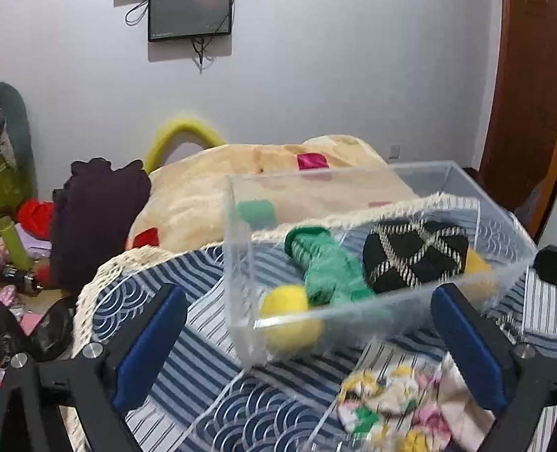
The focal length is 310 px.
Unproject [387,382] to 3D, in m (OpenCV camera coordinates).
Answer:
(0.074, 0.114, 0.187)

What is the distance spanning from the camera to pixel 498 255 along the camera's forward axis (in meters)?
0.243

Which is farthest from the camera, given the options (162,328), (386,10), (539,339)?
(386,10)

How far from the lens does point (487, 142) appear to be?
1.874 m

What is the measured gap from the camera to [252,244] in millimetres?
324

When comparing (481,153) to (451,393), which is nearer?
(451,393)

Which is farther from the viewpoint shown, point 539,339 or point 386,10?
point 386,10

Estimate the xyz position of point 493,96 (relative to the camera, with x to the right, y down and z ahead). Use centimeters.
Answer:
(158.8, -94.6, 170.4)

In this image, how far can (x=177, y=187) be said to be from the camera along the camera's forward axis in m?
0.712

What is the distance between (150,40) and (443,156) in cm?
205.4

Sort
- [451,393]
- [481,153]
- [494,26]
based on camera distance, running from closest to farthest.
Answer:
[451,393], [494,26], [481,153]

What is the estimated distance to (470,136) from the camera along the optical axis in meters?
1.953

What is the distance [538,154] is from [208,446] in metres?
2.213

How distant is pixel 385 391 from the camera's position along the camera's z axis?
0.183m

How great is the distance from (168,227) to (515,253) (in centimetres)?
58.0

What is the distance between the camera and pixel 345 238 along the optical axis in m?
0.323

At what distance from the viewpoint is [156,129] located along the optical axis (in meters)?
1.418

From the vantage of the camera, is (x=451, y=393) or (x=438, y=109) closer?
(x=451, y=393)

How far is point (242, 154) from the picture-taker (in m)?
0.786

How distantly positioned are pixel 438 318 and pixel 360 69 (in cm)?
171.3

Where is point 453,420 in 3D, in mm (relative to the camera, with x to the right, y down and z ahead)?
(114, 138, 152)

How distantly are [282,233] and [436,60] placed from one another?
1903mm

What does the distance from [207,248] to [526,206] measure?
1.878 m
